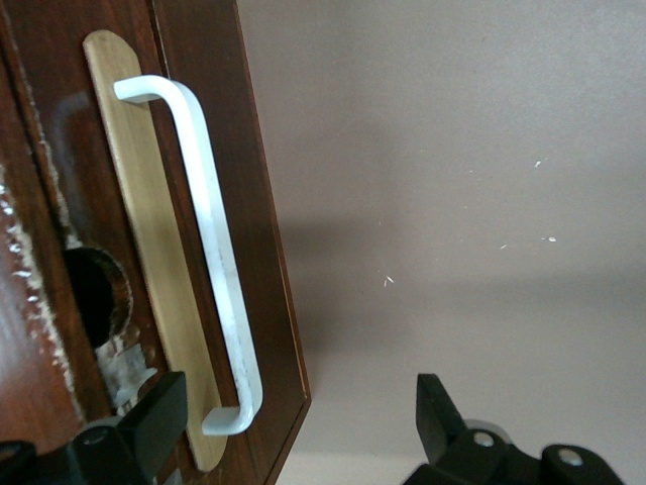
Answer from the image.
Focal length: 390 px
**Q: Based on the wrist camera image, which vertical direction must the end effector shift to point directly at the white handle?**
down

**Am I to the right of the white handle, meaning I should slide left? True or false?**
True.

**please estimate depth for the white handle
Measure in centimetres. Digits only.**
18.7

